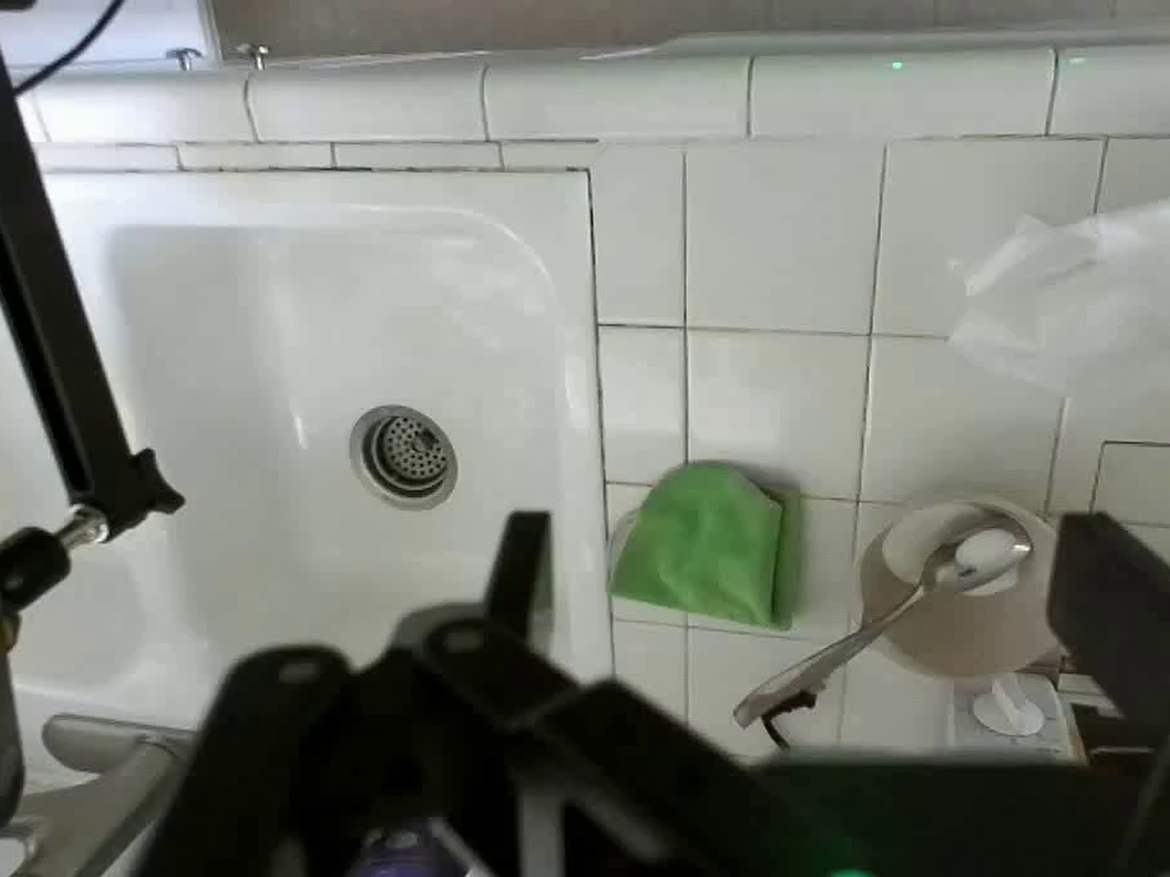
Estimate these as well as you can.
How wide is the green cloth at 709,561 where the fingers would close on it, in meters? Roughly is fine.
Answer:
0.11 m.
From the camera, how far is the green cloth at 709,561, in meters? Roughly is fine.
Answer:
0.62 m.
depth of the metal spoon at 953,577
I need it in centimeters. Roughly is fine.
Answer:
57 cm.
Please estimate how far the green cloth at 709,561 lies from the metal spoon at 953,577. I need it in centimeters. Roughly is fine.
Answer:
15 cm.
